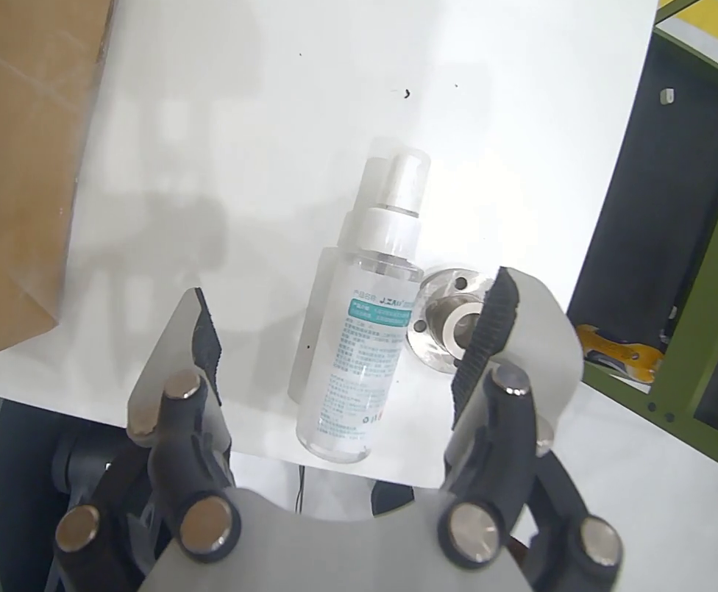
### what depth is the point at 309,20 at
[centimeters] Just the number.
16.0

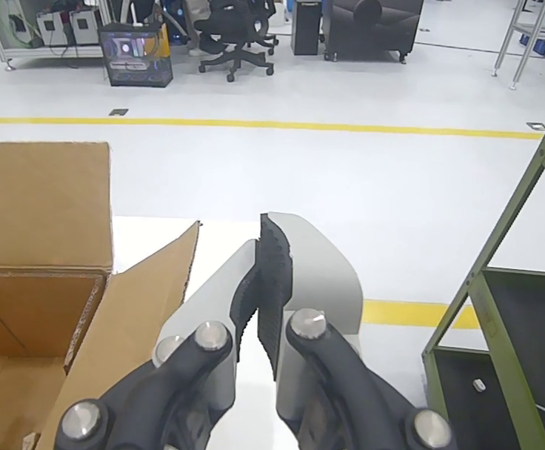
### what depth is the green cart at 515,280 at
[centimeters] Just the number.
73.5

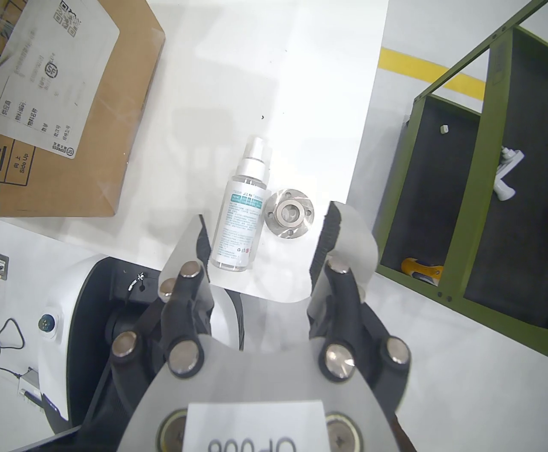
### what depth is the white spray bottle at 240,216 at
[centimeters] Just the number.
20.1

